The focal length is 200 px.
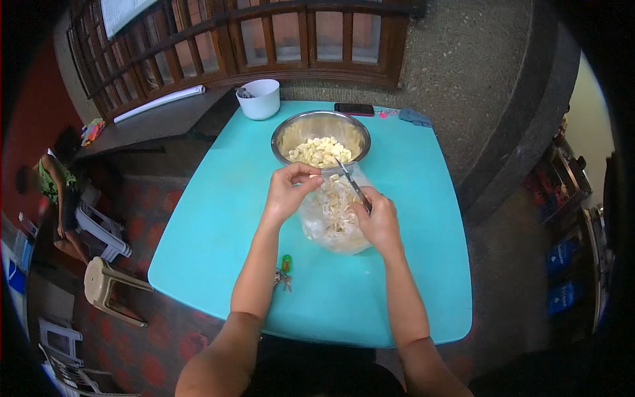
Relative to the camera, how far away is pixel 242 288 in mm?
323

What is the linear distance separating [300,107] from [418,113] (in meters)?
0.528

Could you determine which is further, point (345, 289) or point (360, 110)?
point (360, 110)

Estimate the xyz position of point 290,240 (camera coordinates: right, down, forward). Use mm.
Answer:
(-47, 86, 475)

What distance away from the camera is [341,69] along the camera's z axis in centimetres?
69.6

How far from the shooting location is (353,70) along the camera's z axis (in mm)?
691

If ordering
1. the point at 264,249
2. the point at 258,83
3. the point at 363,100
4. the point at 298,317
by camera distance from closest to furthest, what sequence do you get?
1. the point at 264,249
2. the point at 298,317
3. the point at 258,83
4. the point at 363,100

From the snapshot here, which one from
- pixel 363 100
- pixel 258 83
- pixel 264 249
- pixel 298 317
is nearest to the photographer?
pixel 264 249

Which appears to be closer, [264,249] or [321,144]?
[264,249]

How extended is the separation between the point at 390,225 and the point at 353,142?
12.84 inches

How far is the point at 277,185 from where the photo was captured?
1.078ft

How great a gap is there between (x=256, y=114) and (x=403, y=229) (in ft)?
2.247

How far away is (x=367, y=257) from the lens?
45.4cm

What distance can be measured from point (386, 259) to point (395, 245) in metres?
0.028

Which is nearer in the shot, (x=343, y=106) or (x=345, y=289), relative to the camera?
(x=345, y=289)

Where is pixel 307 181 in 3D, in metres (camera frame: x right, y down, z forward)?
(-0.005, -0.039, 0.345)

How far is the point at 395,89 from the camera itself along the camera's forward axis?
72.7 centimetres

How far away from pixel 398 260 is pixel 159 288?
23.02 inches

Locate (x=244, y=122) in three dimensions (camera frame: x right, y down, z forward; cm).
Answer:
(-28.5, -35.3, 79.4)

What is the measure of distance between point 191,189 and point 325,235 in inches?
18.95

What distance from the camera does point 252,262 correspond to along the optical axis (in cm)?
32.2

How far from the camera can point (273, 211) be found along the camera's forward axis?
31.7 cm

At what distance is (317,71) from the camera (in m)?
0.725
